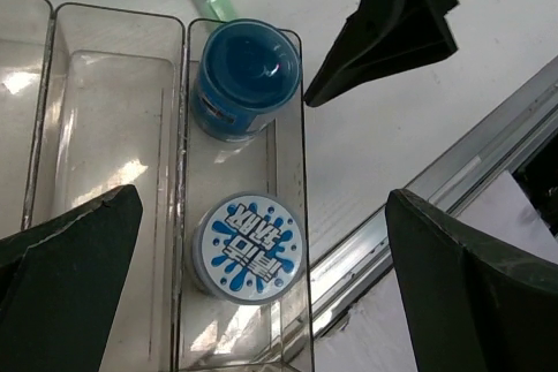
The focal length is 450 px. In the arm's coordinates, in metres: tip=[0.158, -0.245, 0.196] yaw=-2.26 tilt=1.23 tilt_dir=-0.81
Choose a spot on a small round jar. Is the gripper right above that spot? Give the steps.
Small round jar: at (246, 255)
Going straight down, the gripper lands at: (204, 238)
Offset right in the picture ~ 0.024 m
Offset up in the picture ~ -0.009 m
Picture right, in the arm's axes = (cos(yaw), sin(yaw)) = (cos(-2.26), sin(-2.26)) = (-0.636, -0.772)
Picture up, in the arm's axes = (-sin(yaw), cos(yaw)) = (0.772, -0.636)
Move = offset right * picture right + offset up * picture up = 0.024 * (-0.636, -0.772) + (-0.009) * (0.772, -0.636) = (-0.022, -0.013) m
Goal = tip + move = (0.158, -0.245) + (-0.022, -0.013) = (0.136, -0.258) m
Distance to move = sqrt((-0.022)**2 + (-0.013)**2) = 0.026 m
Lined up (within 0.02 m)? 0.026 >= 0.02, so no
